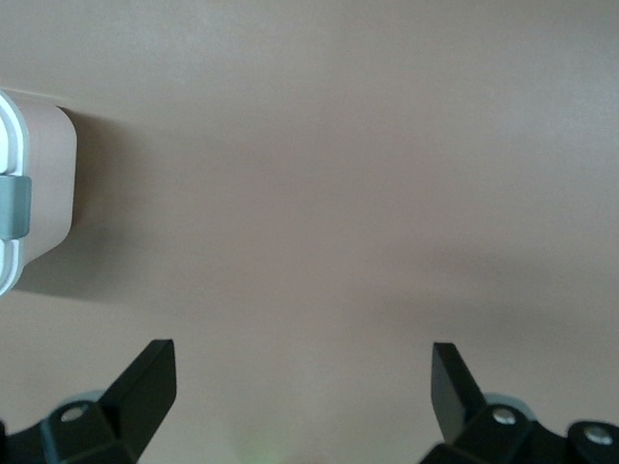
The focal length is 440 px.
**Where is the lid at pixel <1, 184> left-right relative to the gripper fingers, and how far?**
0.32 m to the left

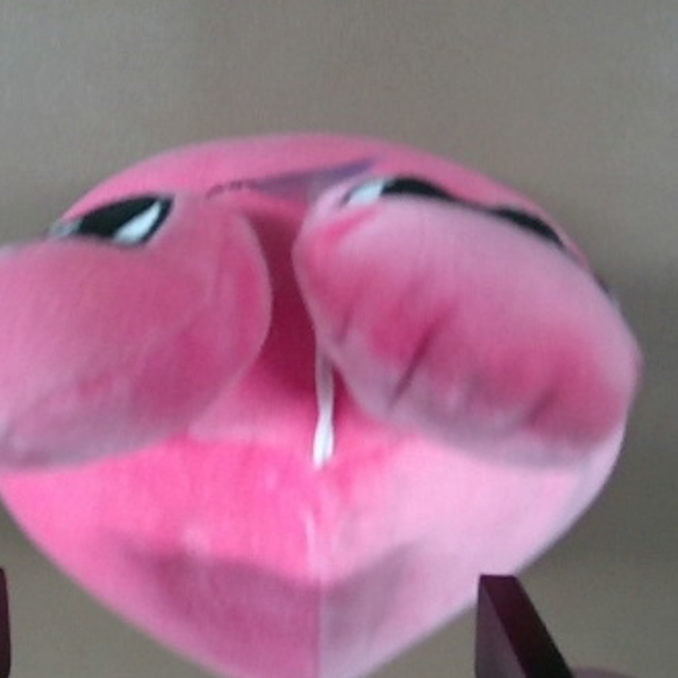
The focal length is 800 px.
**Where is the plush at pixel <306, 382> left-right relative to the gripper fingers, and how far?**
0.01 m to the right

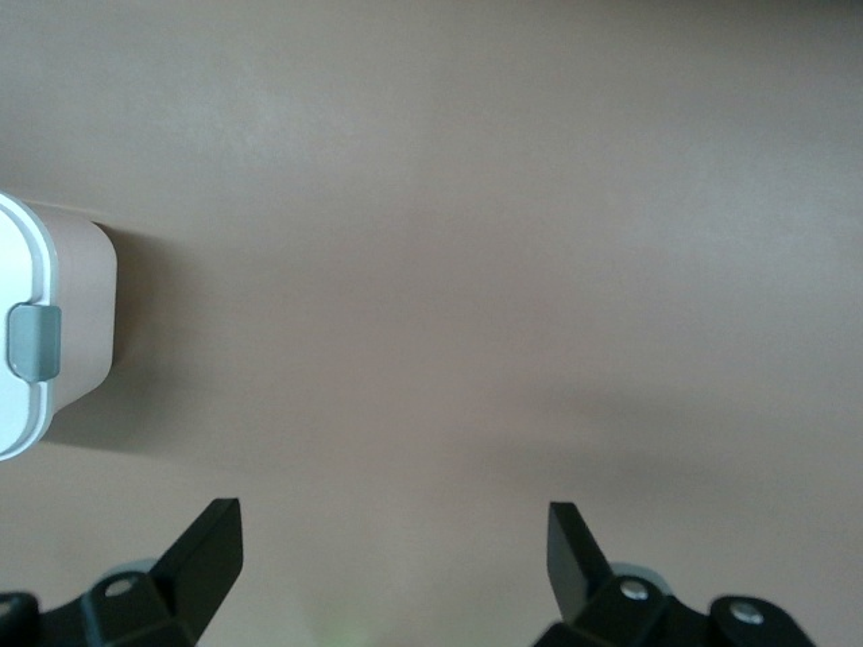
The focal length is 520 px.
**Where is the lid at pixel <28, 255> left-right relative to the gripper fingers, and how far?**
0.32 m to the left

